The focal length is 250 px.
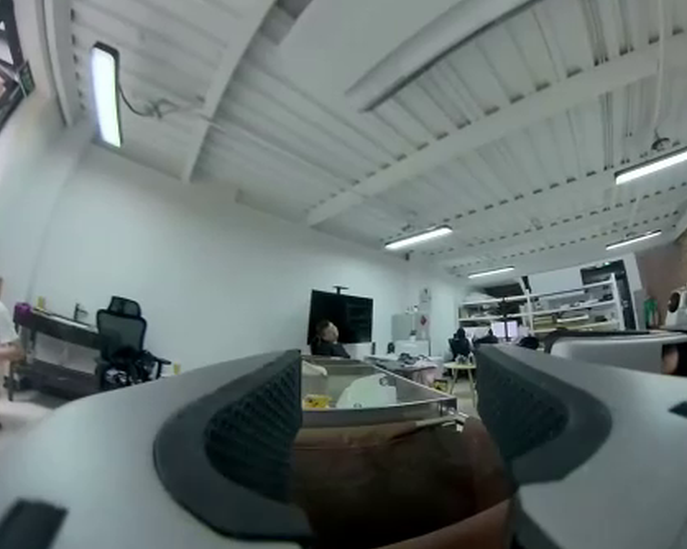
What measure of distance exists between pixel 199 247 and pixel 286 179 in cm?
137.1

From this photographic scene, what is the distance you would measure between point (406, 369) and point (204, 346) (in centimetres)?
247.5

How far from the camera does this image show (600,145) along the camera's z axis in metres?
1.474

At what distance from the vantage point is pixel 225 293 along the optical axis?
314.8 centimetres

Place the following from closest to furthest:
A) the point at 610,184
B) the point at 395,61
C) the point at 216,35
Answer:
the point at 395,61, the point at 216,35, the point at 610,184

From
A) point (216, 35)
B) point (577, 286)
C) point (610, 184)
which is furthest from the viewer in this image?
point (577, 286)

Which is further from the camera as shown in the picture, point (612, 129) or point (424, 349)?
point (424, 349)

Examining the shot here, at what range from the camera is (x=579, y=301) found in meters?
3.708

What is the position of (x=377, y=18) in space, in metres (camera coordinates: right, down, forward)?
(0.102, -1.196, 0.789)

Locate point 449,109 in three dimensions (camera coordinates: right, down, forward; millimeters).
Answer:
(828, -1331, 1590)

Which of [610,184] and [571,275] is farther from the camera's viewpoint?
[571,275]

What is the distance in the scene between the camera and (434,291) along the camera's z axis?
16.331ft

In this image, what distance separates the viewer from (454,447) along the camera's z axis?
1.347ft

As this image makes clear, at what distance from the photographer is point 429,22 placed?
74.7 cm

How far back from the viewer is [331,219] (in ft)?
12.753

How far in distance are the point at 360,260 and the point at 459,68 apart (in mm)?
3646

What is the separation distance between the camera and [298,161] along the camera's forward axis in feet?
8.427

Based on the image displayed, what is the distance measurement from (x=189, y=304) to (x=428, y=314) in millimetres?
3804

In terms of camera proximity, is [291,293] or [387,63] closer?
[387,63]

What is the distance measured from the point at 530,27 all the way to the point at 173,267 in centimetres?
396.8

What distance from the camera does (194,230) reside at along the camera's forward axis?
9.634ft

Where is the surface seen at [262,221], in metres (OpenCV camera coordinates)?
(-1.185, -0.739, 3.516)

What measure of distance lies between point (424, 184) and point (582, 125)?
1865mm
